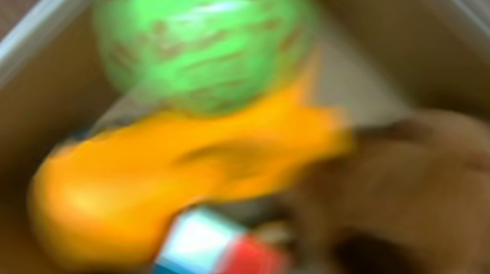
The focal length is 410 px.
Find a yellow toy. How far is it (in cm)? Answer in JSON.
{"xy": [117, 181], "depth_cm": 16.6}
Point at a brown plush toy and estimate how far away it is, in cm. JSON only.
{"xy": [413, 211], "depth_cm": 13.3}
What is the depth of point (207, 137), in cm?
16.4
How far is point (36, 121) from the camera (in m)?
0.164
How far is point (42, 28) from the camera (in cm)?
12.6
